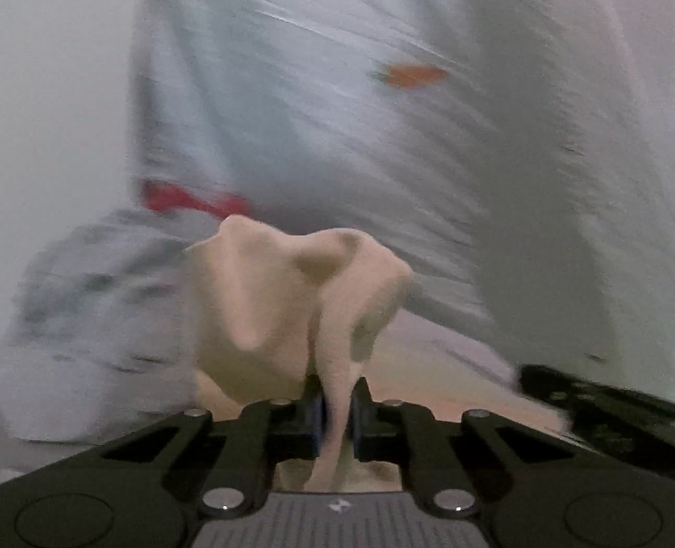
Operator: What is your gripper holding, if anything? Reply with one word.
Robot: Cloth
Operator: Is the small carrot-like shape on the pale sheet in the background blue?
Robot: No, it's orange.
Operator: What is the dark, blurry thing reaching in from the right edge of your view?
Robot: It is a black mechanical-looking object, possibly part of another gripper or arm, but it is too blurred to be sure.
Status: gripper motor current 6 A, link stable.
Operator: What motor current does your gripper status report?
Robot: The status reports a gripper motor current of 6 A.
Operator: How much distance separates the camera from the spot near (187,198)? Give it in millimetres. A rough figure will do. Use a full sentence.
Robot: The spot near (187,198) is at a depth of 488 mm.
